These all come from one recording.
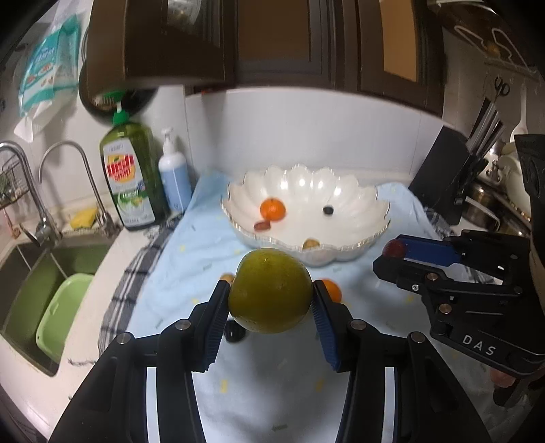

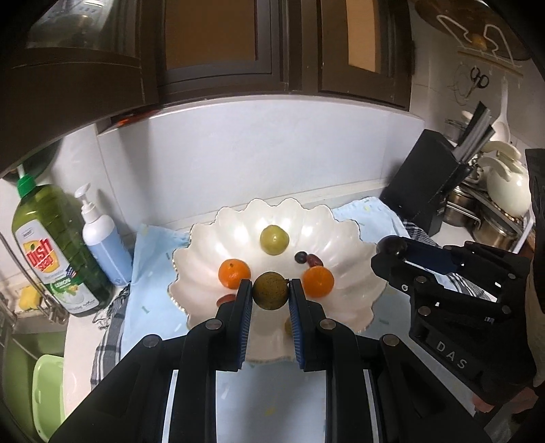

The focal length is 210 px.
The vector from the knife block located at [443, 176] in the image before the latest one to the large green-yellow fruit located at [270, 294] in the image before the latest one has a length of fifty-one centimetres.
